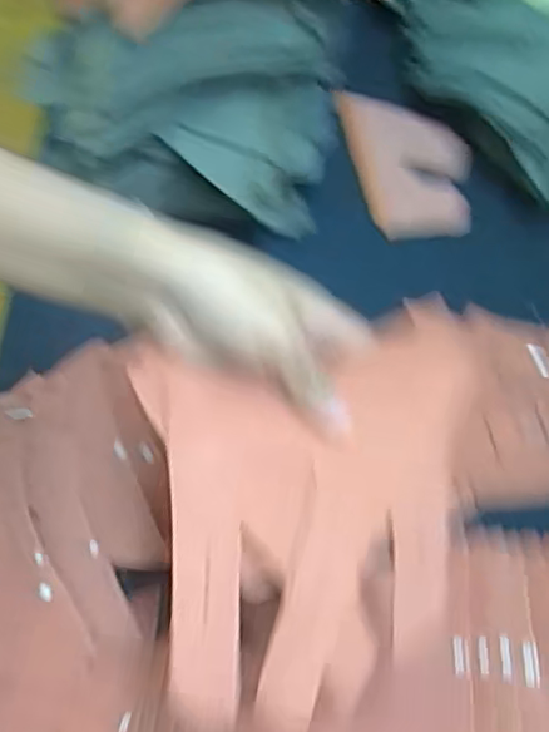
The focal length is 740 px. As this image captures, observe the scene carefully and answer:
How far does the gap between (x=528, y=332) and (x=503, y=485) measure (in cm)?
12.8

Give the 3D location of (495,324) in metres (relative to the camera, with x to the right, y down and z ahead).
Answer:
(0.181, -0.035, 0.600)

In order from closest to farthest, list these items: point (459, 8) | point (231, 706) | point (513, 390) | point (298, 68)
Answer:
point (231, 706) < point (298, 68) < point (513, 390) < point (459, 8)

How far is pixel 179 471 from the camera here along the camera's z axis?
13.98 inches

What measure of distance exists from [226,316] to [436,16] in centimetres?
47.5

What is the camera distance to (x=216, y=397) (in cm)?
35.3

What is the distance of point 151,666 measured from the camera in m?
0.49

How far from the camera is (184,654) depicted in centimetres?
34.2

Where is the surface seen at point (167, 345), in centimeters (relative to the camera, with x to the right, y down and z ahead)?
(-5.0, -1.0, 35.0)

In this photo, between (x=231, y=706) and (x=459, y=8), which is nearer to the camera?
(x=231, y=706)

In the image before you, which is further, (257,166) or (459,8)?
(459,8)

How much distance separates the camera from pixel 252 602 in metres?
0.36

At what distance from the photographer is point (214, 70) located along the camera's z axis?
518mm

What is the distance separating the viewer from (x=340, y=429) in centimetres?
36.3

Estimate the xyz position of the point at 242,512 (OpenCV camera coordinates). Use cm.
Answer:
(-1.5, 6.8, 35.4)

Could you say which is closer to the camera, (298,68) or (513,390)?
(298,68)

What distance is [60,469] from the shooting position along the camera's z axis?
19.78 inches

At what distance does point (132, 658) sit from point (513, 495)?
11.62 inches

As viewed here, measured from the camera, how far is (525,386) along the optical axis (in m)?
0.59

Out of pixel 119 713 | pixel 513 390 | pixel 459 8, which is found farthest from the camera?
pixel 459 8

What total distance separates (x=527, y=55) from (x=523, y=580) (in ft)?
1.44

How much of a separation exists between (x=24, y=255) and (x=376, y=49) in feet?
1.60

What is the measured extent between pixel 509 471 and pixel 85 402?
1.053 feet
